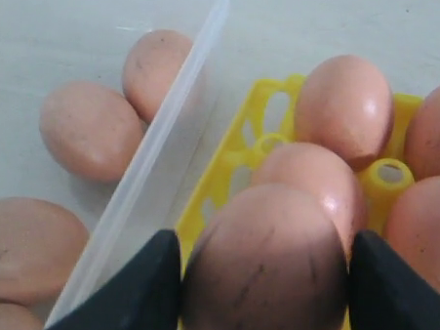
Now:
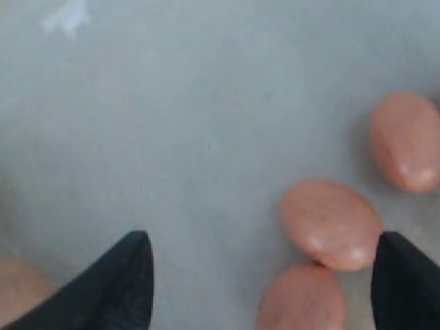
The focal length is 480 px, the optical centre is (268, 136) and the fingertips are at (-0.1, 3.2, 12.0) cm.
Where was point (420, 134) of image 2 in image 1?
[91, 112]
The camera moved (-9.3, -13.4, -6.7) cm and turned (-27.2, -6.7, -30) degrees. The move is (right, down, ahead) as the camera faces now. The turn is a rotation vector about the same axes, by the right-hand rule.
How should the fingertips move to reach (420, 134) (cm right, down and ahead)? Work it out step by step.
Match in image 1: (91, 112)
Lens distortion: small
Corrected for the turn = (91, 112) rotated by (27.2, 6.7, 30) degrees = (229, -217)
Disparity in y = -217 - 134 = -351 px
Pixels from centre = -217 - 136 = -353 px
Depth = (focal length · move down - pixels from centre · move ahead) / disparity = (480 · (-13.4) - (-353) · (-6.7)) / (-351) = (-6432 - 2365.1) / (-351) = -8797.1 / (-351) = 25.1 cm
Right of the camera = (x - centre x) · depth / focal length = (420 - 268) · 25.1 / 480 = 7.9 cm
Down from the camera = (y - centre y) · depth / focal length = (134 - 136) · 25.1 / 480 = -0.1 cm
Offset = (right, down, depth) - fingertips = (7.9, -0.1, 25.1) - (-0.1, 3.2, 12.0) = (8.0, -3.3, 13.1) cm
Between the fingers? no
